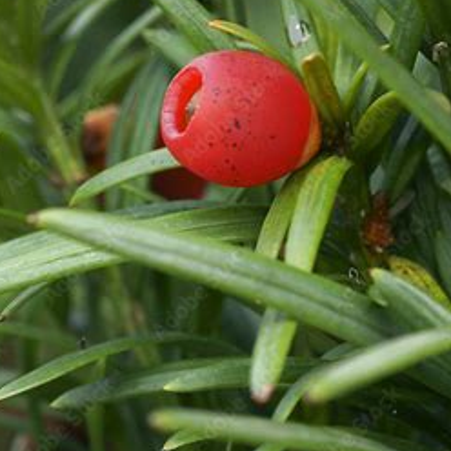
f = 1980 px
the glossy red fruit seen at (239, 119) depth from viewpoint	14 cm.
